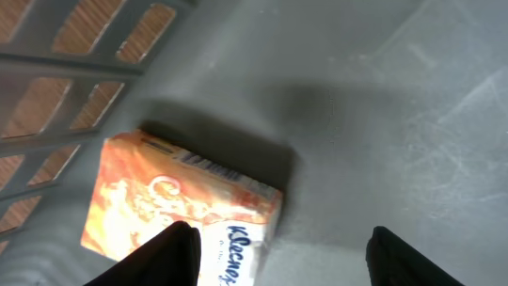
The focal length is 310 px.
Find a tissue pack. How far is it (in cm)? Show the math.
Position in the image: (167, 202)
Opposite edges: (96, 182), (262, 252)
Size in pixels = √((262 - 96)² + (252 - 182)²) = 180 px
Physical size ≈ 7.4 cm
Distance = focal length · physical size / size in pixels = 310 · 7.4 / 180 = 12.7 cm
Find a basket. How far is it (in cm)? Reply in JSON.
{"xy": [431, 75], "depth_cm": 11.9}
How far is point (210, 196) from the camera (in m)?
0.12
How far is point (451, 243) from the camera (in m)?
0.13
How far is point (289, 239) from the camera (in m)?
0.14
